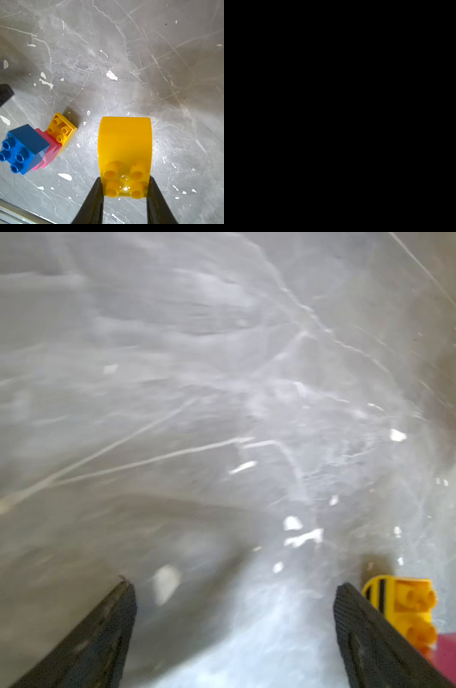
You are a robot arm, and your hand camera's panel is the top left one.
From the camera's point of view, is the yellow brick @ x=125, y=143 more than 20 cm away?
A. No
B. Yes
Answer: A
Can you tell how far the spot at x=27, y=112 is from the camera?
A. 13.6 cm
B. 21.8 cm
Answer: B
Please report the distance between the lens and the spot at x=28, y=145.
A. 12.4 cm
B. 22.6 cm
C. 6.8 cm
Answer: A
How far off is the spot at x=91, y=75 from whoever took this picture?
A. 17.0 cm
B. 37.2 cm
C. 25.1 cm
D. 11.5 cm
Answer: A
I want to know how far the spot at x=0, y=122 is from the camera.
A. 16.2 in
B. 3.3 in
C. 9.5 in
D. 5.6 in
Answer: C
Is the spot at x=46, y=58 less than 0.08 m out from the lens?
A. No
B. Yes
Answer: A
